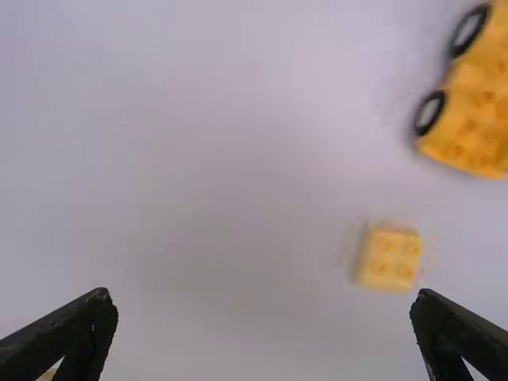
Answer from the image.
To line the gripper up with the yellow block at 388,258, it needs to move 83mm to the right.
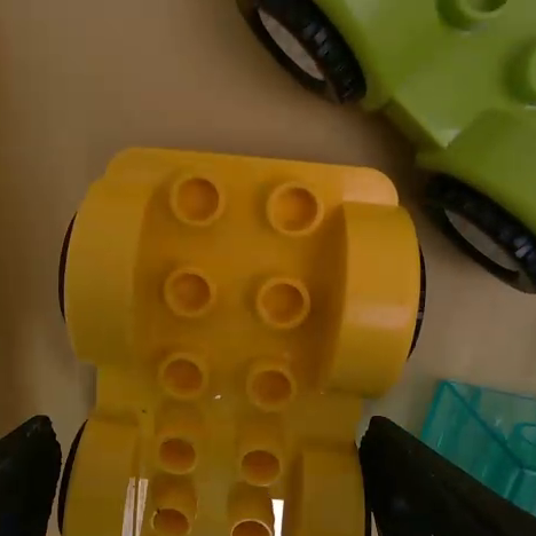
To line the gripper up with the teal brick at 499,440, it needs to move 61mm to the right.
